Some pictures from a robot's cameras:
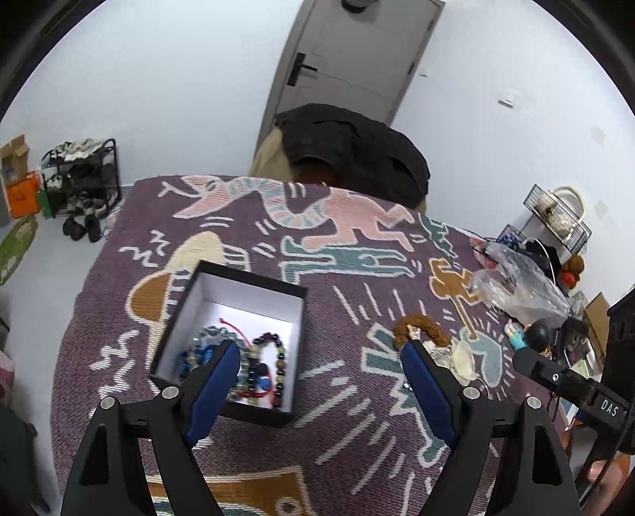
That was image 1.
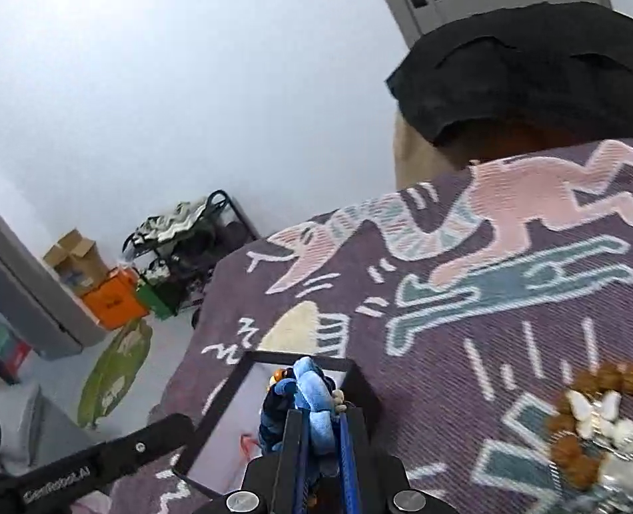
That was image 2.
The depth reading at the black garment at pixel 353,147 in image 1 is 23.0 inches.
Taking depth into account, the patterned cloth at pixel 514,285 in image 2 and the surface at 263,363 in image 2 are 8.4 inches apart.
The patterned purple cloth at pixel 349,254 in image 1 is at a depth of 14.5 inches.
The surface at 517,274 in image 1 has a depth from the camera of 16.7 inches.
